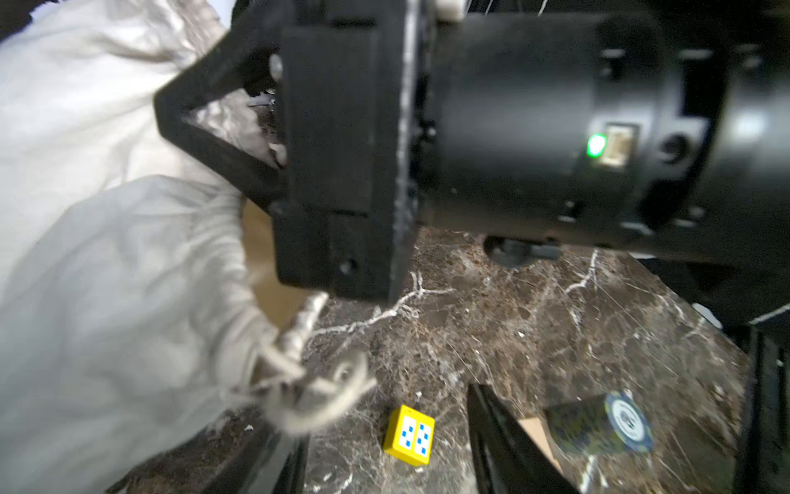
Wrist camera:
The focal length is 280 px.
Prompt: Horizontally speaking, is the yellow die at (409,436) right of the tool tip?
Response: Yes

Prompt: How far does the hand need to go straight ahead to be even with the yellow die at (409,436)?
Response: 2.5 in

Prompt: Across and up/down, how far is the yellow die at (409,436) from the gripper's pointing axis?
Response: Right: 0.6 in / down: 5.2 in

